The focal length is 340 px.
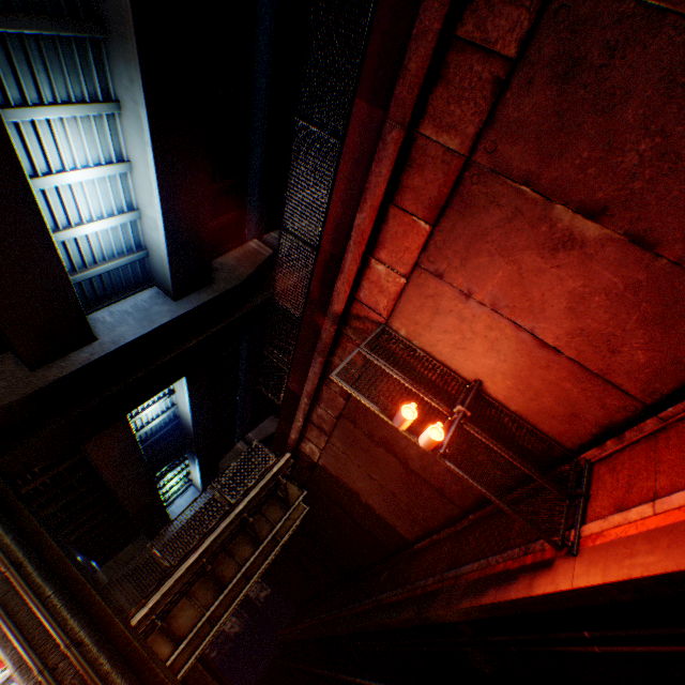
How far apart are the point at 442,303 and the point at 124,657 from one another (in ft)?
38.4

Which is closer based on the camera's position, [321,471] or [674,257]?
[674,257]

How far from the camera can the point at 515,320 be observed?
6.23 meters

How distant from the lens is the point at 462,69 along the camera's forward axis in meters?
4.75

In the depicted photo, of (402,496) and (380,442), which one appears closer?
(380,442)

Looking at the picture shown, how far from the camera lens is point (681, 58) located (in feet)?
12.1

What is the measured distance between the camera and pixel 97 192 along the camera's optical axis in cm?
1139

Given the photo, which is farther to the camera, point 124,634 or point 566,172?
point 124,634

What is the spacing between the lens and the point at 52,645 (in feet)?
26.6

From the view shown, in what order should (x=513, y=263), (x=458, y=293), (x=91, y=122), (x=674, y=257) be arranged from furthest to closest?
(x=91, y=122) > (x=458, y=293) > (x=513, y=263) > (x=674, y=257)

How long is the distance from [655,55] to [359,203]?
4489mm

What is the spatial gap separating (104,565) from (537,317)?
1484 inches

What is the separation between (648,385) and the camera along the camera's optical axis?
18.1ft

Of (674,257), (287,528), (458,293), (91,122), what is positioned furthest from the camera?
(287,528)

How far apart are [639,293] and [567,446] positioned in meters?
3.45

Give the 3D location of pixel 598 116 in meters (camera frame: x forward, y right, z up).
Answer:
(4.26, 3.19, 2.82)

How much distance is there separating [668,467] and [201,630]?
621 inches

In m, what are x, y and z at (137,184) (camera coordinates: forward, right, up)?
(11.91, -7.13, 5.49)

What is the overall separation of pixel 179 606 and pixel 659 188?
16.9 metres

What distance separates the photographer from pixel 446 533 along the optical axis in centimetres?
1088

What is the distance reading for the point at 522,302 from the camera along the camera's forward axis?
599cm

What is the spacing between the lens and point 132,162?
37.4 ft

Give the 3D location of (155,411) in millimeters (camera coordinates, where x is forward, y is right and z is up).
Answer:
(21797, -11886, -4393)
